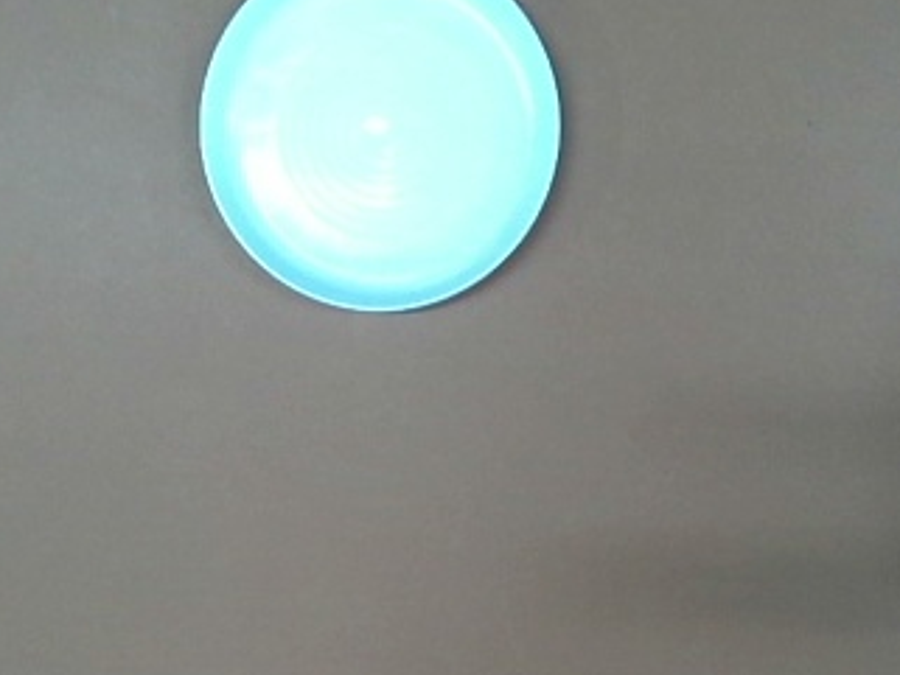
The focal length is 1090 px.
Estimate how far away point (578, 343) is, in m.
0.584
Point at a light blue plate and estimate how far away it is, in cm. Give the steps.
Position in the image: (377, 105)
Opposite edges: (200, 126), (559, 126)
Size in pixels = 559 - 200 = 359 px
Physical size ≈ 18.5 cm
Distance from the camera = focal length * physical size / size in pixels = 1090 * 18.5 / 359 = 56.2 cm
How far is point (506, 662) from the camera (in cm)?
61.2
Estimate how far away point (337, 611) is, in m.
0.613
